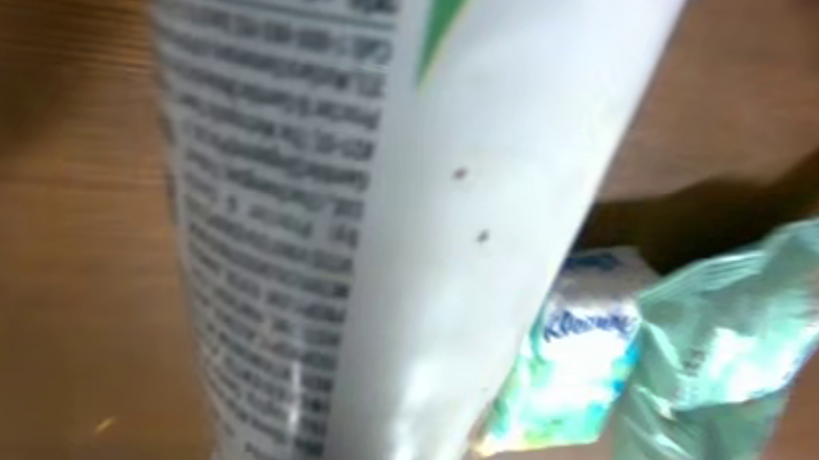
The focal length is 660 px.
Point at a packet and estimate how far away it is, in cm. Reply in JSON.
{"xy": [573, 362], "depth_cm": 21.2}
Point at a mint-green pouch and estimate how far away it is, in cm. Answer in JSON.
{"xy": [739, 315], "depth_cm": 21.3}
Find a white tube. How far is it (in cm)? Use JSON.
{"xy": [404, 73], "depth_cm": 4.9}
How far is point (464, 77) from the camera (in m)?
0.050
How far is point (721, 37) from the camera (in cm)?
17.1
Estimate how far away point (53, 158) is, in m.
0.158
